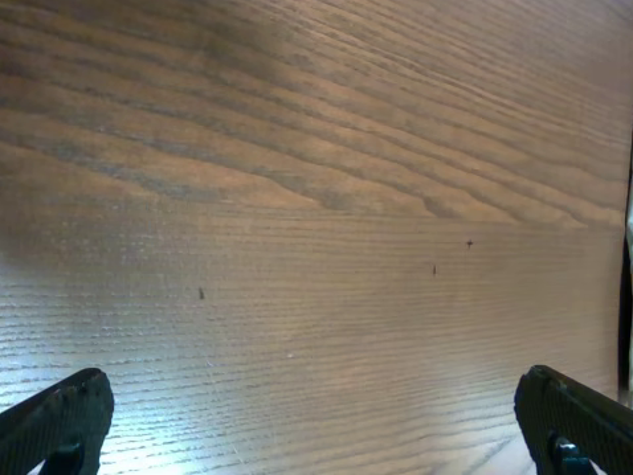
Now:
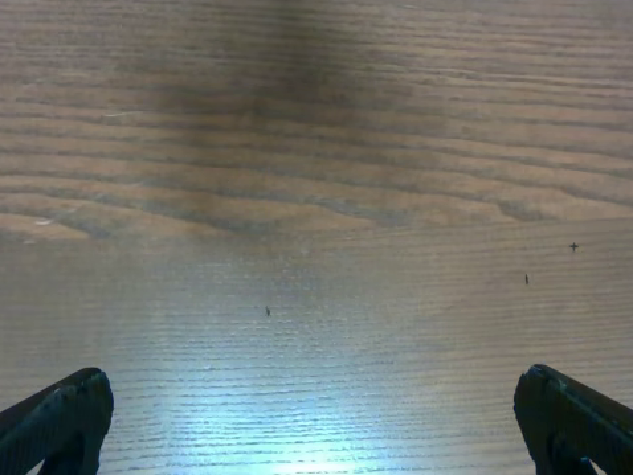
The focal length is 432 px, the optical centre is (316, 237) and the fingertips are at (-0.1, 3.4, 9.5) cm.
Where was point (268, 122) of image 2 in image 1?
[222, 69]
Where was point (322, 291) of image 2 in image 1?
[261, 273]
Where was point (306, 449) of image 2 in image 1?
[228, 441]
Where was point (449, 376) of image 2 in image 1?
[366, 358]
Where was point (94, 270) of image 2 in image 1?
out of view
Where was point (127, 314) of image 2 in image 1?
[14, 293]
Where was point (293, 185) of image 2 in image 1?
[243, 151]
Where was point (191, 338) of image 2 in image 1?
[104, 325]
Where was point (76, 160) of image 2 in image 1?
out of view
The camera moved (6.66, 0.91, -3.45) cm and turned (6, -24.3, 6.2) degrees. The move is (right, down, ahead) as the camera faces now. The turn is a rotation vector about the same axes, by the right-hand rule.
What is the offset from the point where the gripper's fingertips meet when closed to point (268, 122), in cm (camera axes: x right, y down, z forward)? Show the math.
Match in image 1: (222, 69)
Lens distortion: small
Corrected for the turn = (222, 69) rotated by (-6, 24.3, -6.2) degrees = (393, 122)
Shift in x = 393 - 268 = 125 px
Pixels from centre = 393 - 316 = 77 px
Depth = (focal length * move right - pixels from centre * move ahead) / shift = (432 * 6.66 - 77 * (-3.45)) / 125 = (2877.12 - (-265.65)) / 125 = 3142.77 / 125 = 25.1 cm
Right of the camera = (x - centre x) * depth / focal length = (268 - 316) * 25.1 / 432 = -2.8 cm
Down from the camera = (y - centre y) * depth / focal length = (122 - 237) * 25.1 / 432 = -6.7 cm
Offset = (right, down, depth) - fingertips = (-2.8, -6.7, 25.1) - (-0.1, 3.4, 9.5) = (-2.7, -10.1, 15.6) cm
Between the fingers? no
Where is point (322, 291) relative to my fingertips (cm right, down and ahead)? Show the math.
Match in image 1: (261, 273)
Lens distortion: small
Corrected for the turn = (261, 273) rotated by (-6, 24.3, -6.2) degrees = (456, 318)
Shift in x = 456 - 322 = 134 px
Pixels from centre = 456 - 316 = 140 px
Depth = (focal length * move right - pixels from centre * move ahead) / shift = (432 * 6.66 - 140 * (-3.45)) / 134 = (2877.12 - (-483)) / 134 = 3360.12 / 134 = 25.1 cm
Right of the camera = (x - centre x) * depth / focal length = (322 - 316) * 25.1 / 432 = 0.3 cm
Down from the camera = (y - centre y) * depth / focal length = (291 - 237) * 25.1 / 432 = 3.1 cm
Offset = (right, down, depth) - fingertips = (0.3, 3.1, 25.1) - (-0.1, 3.4, 9.5) = (0.4, -0.3, 15.6) cm
Between the fingers? no
